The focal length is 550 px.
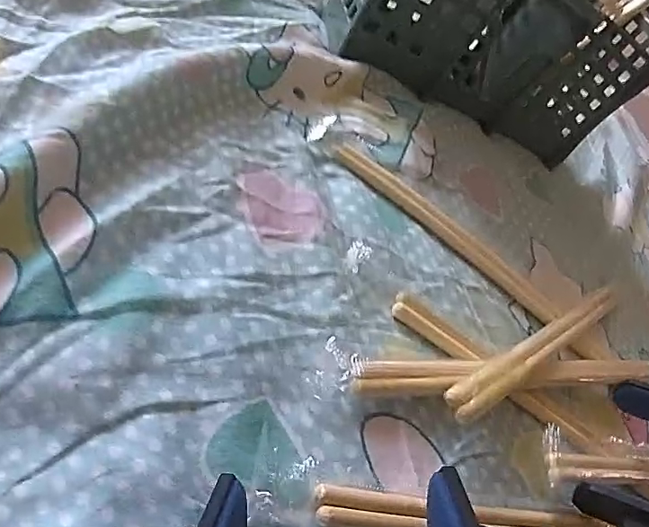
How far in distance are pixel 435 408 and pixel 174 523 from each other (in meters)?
0.092

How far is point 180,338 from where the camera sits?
0.139 m

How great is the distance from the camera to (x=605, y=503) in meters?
0.161

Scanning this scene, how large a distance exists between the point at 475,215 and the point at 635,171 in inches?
11.59

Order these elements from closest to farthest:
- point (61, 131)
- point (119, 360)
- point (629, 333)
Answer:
1. point (119, 360)
2. point (61, 131)
3. point (629, 333)

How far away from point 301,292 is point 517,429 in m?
0.092

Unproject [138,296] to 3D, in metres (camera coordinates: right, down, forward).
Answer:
(-0.049, 0.008, 0.141)

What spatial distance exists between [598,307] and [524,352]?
10.0 cm

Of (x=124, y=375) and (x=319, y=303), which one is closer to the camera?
(x=124, y=375)

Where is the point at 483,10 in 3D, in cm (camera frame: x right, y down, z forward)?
(8.1, -13.6, 26.1)

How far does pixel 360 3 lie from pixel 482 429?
0.217 m

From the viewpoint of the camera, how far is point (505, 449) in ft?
0.572

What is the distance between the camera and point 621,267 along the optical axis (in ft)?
1.056

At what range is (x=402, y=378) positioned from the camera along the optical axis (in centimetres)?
16.1

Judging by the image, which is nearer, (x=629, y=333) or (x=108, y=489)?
(x=108, y=489)

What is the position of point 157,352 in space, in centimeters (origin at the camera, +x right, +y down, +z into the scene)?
(-4.2, 2.1, 13.4)

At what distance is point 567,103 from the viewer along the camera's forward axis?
0.312 metres

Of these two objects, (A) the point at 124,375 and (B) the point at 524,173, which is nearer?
(A) the point at 124,375

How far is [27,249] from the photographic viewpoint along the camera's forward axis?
13.2 cm

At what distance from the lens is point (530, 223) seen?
0.911 ft

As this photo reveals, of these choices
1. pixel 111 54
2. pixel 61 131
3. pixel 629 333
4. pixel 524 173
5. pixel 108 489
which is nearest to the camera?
pixel 108 489

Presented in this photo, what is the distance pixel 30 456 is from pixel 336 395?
0.278ft

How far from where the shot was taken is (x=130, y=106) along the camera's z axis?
0.170m
